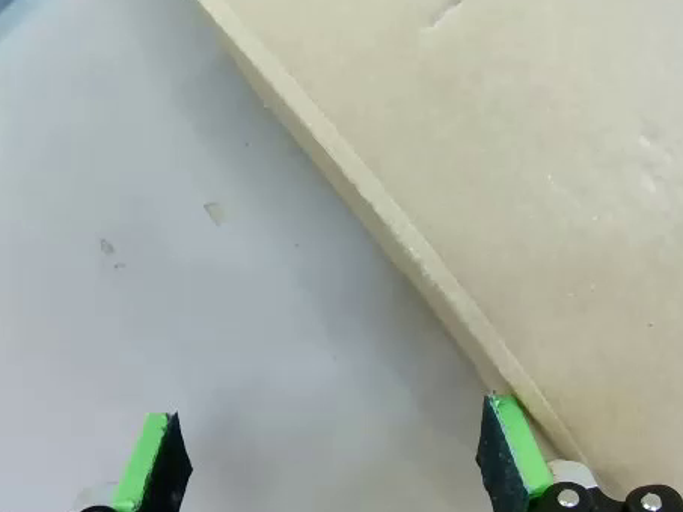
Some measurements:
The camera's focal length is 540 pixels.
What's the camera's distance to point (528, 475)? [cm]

roughly 10.2 cm

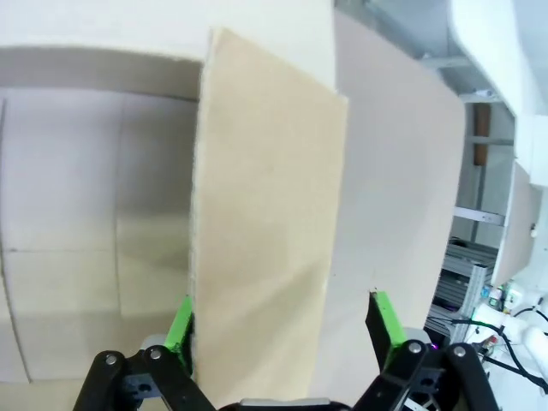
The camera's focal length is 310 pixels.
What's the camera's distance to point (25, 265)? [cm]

roughly 16.5 cm

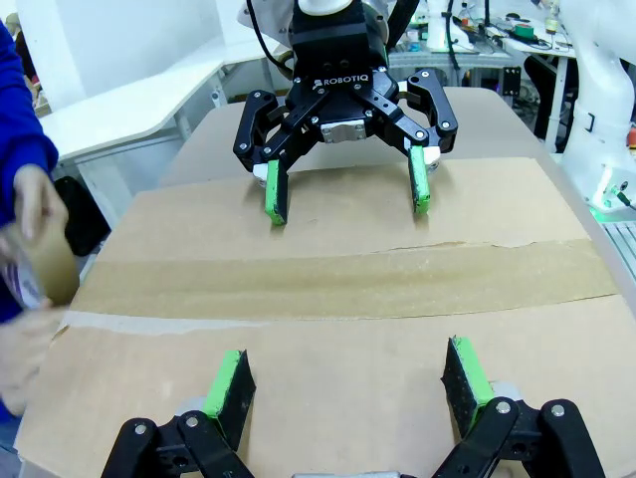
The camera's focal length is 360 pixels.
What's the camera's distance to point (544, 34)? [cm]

roughly 133.8 cm

